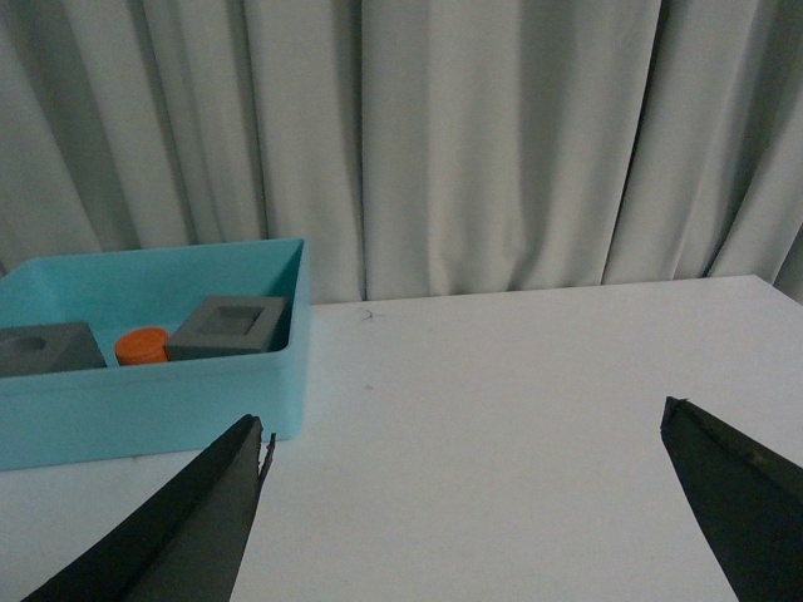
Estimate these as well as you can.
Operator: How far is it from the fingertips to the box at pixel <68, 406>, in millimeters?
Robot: 406mm
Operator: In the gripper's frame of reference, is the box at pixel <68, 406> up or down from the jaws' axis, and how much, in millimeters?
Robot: 197mm down
